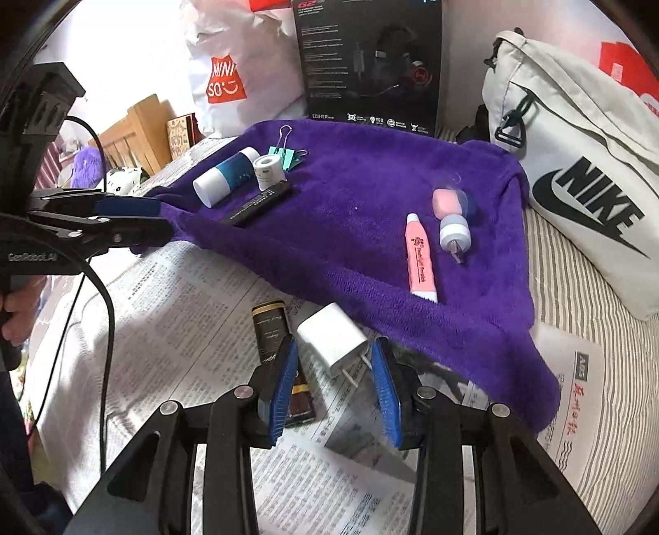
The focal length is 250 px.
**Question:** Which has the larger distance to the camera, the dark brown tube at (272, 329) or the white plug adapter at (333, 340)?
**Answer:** the dark brown tube

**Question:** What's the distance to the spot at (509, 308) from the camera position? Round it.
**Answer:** 11 cm

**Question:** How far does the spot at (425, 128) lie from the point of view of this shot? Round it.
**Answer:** 29 cm

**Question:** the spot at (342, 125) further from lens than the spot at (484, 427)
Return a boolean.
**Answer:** true

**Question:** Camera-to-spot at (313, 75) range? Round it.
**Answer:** 29 cm

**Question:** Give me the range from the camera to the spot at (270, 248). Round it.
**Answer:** 15 cm

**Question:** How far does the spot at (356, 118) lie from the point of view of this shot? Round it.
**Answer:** 33 cm

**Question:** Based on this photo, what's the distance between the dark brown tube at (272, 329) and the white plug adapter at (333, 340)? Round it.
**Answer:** 4 cm

